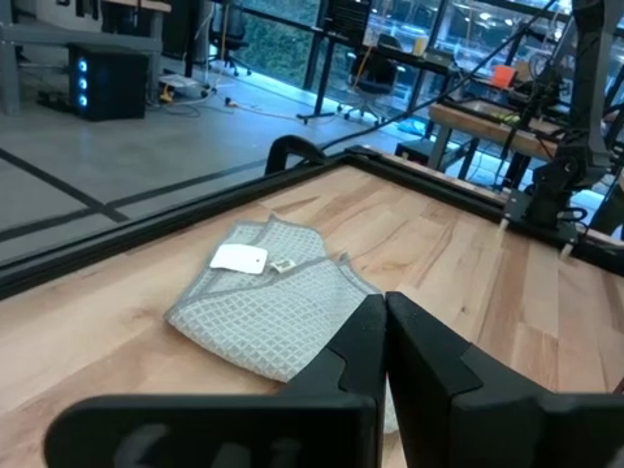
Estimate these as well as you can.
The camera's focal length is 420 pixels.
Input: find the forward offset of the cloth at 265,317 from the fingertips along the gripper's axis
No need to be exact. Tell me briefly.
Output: 19cm or so.
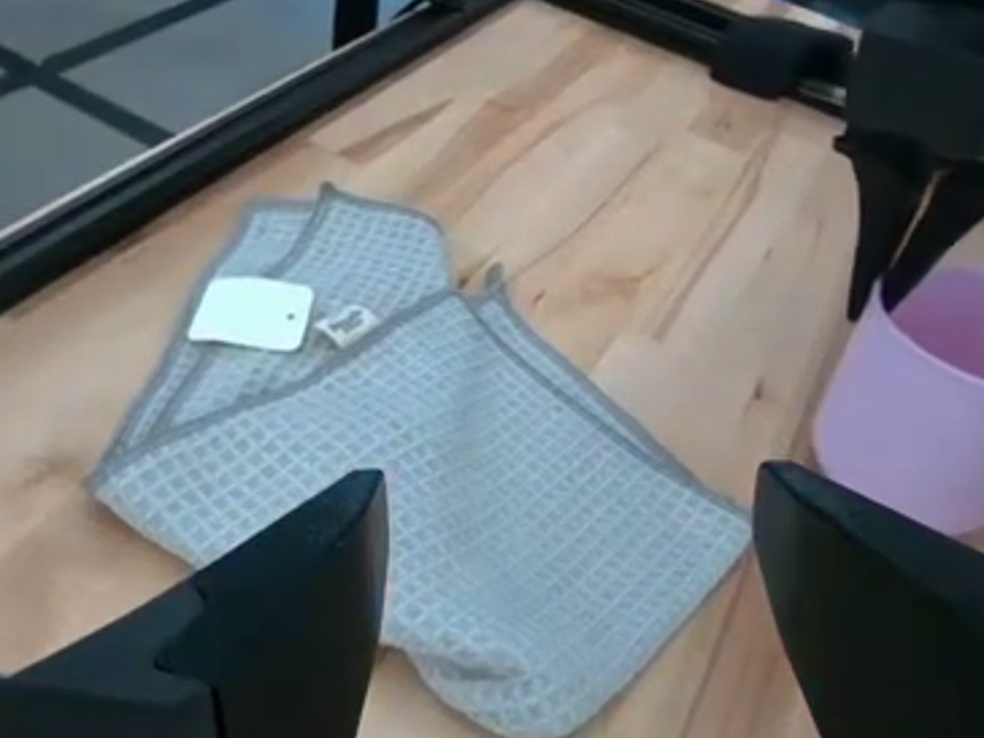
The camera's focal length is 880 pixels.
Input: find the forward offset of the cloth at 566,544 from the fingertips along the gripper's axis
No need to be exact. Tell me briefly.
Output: 20cm or so.
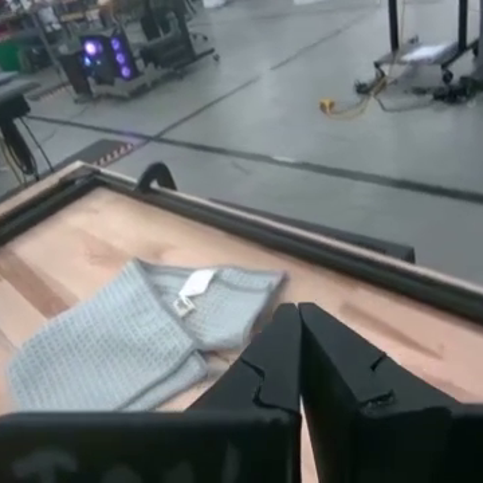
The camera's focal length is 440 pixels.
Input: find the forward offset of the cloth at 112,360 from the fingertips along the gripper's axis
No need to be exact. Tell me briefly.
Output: 27cm or so.
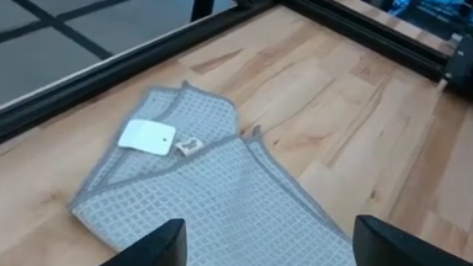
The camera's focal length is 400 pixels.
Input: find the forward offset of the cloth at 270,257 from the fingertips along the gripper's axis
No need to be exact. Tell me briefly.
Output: 19cm or so.
